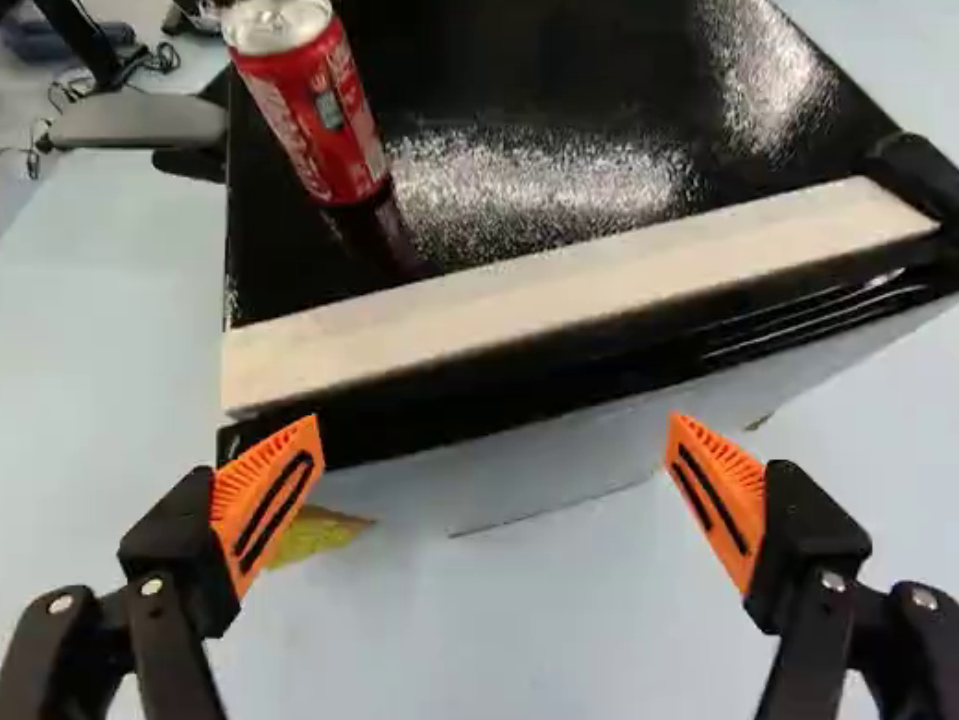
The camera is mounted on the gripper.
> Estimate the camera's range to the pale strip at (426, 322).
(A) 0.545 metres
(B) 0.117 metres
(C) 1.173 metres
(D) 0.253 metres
(D)
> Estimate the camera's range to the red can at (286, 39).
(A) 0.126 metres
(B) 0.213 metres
(B)
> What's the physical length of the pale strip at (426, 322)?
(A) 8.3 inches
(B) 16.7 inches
(B)
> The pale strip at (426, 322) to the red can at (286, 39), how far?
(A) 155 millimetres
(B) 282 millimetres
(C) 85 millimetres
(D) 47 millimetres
(A)
